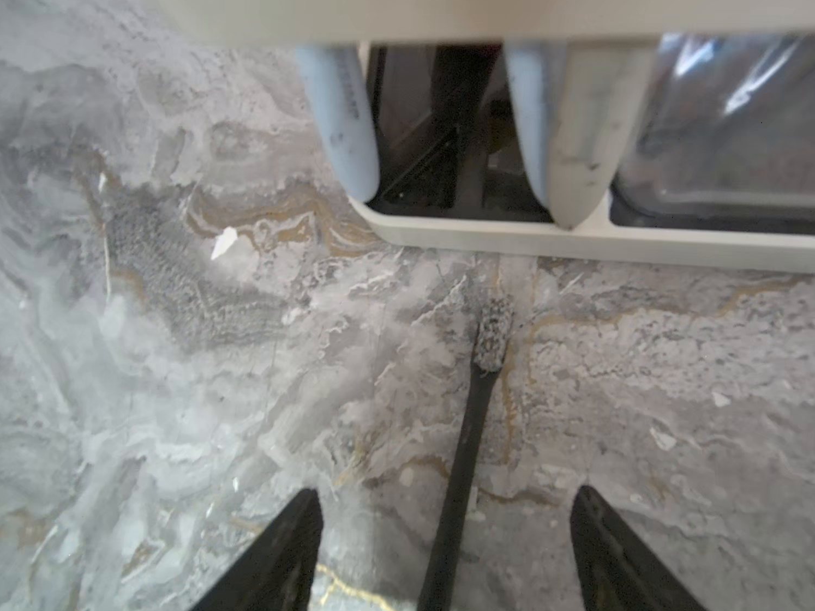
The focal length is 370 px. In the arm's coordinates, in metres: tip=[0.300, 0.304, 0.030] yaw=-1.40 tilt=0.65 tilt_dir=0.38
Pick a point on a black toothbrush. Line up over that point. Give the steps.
Black toothbrush: at (497, 316)
Where the gripper would land: (460, 489)
Gap right in the picture ~ 0.012 m
Gap up in the picture ~ 0.050 m
Picture right, in the arm's axes = (cos(yaw), sin(yaw)) = (cos(-1.40), sin(-1.40)) = (0.170, -0.985)
Picture up, in the arm's axes = (-sin(yaw), cos(yaw)) = (0.985, 0.170)
Move = gap right * picture right + gap up * picture up = 0.012 * (0.170, -0.985) + 0.050 * (0.985, 0.170) = (0.051, -0.003) m
Target = tip + move = (0.300, 0.304) + (0.051, -0.003) = (0.351, 0.301) m
Length of the move = sqrt(0.051**2 + (-0.003)**2) = 0.051 m
Lined up already (within 0.02 m)? 0.051 >= 0.02, so no
